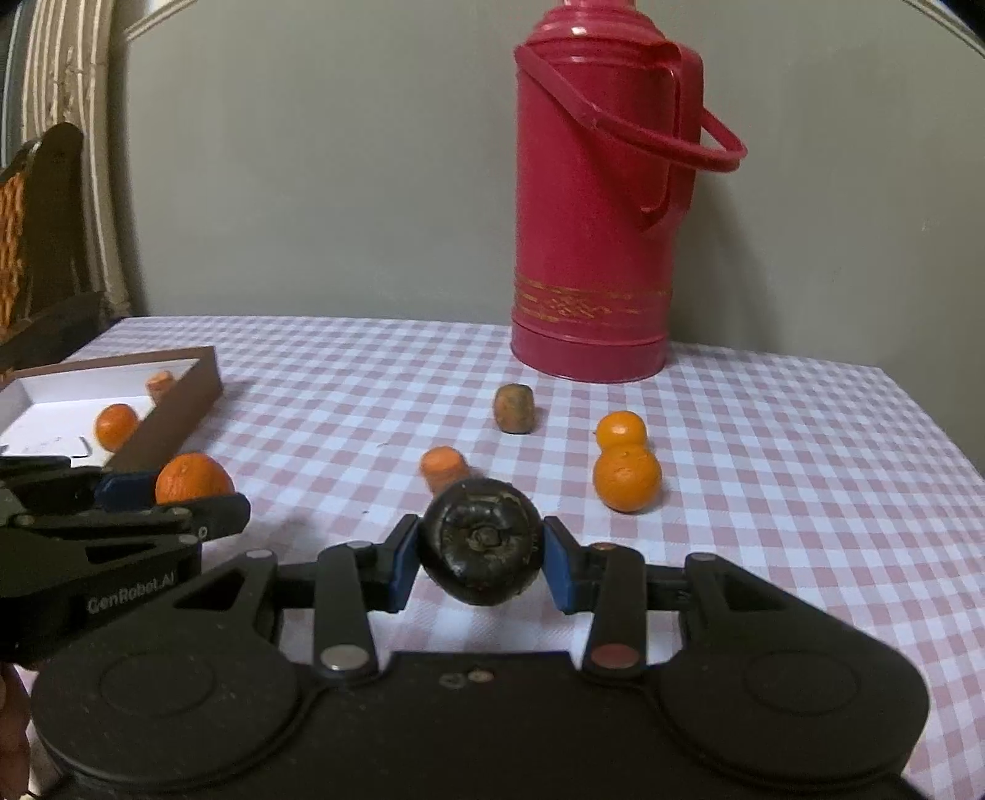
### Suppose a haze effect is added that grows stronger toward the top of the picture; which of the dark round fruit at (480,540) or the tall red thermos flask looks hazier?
the tall red thermos flask

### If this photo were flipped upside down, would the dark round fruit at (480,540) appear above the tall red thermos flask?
yes

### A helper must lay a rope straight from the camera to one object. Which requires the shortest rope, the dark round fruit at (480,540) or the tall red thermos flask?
the dark round fruit

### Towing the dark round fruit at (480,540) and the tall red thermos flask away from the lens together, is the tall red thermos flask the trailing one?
no

